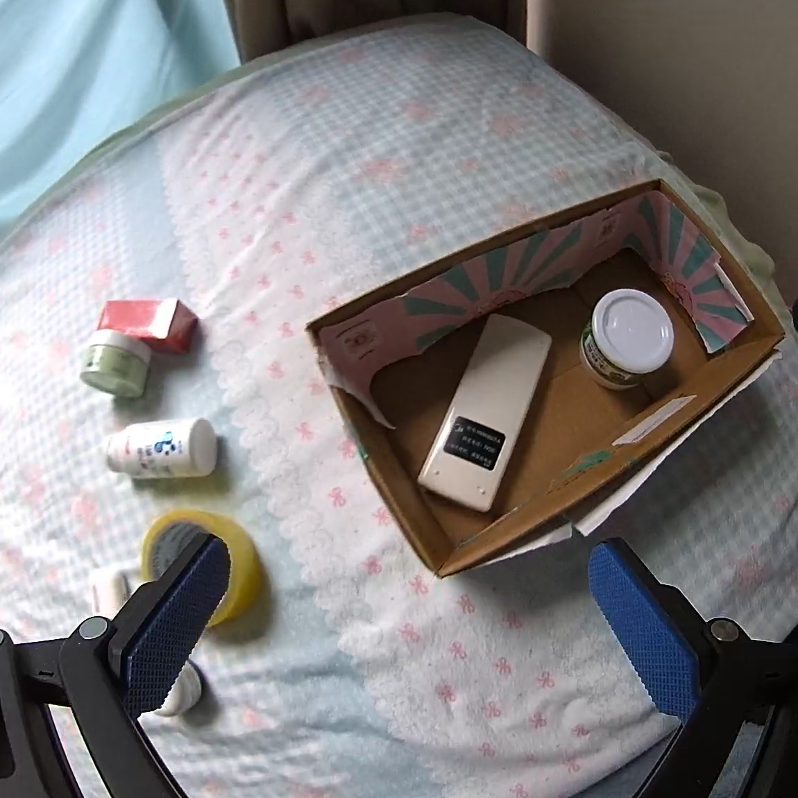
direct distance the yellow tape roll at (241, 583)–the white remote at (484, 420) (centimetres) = 22.0
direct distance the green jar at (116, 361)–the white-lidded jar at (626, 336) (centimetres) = 42.4
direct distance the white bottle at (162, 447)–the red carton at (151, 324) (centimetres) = 12.2
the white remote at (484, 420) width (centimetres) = 5.6
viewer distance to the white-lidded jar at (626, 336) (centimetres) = 28.7
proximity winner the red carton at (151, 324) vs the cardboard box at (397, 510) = cardboard box
